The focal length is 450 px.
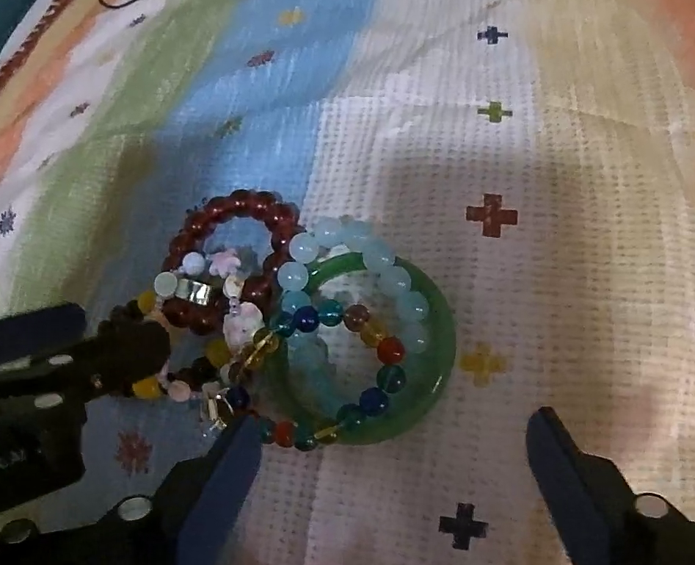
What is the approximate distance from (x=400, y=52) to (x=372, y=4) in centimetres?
6.9

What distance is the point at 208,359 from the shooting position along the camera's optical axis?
0.184m

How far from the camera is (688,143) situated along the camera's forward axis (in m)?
0.159

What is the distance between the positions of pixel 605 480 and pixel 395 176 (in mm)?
149

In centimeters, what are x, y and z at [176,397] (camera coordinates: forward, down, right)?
(17.3, 4.6, -7.1)

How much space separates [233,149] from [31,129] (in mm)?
278

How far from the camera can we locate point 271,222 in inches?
7.89

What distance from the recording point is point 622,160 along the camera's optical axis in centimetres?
16.4

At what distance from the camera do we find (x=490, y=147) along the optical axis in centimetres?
18.4

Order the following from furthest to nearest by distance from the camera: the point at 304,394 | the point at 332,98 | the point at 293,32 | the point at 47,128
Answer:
1. the point at 47,128
2. the point at 293,32
3. the point at 332,98
4. the point at 304,394

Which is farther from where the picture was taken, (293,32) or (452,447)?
(293,32)

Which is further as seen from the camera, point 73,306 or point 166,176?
point 166,176

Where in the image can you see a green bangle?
(428, 371)

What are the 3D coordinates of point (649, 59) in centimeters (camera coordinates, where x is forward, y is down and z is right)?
(18.2, -12.5, 15.7)

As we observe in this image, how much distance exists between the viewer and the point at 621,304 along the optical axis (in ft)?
0.467

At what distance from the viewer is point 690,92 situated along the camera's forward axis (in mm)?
168

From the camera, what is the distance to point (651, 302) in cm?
13.9

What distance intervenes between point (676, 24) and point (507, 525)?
0.970ft
